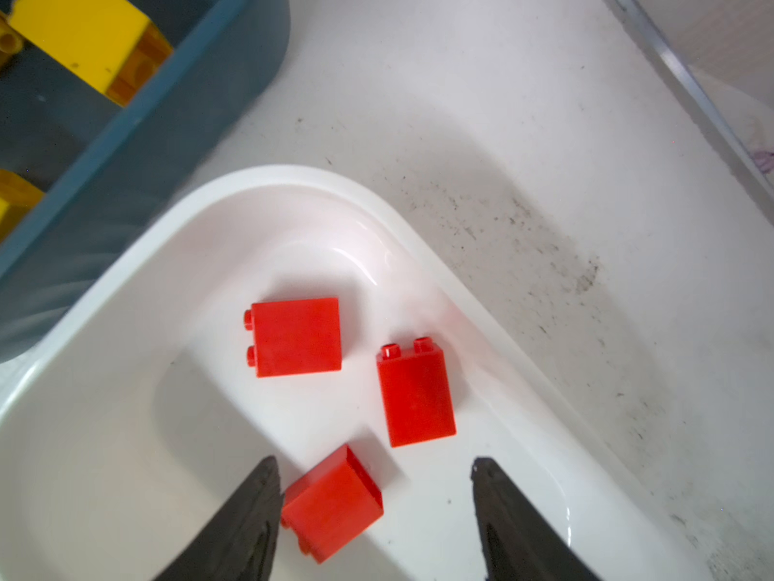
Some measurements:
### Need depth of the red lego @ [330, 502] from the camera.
Approximately 0.155 m.

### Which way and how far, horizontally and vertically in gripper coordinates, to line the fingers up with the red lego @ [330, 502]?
Left 0.019 m, down 0.066 m.

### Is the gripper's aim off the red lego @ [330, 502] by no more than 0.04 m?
No.

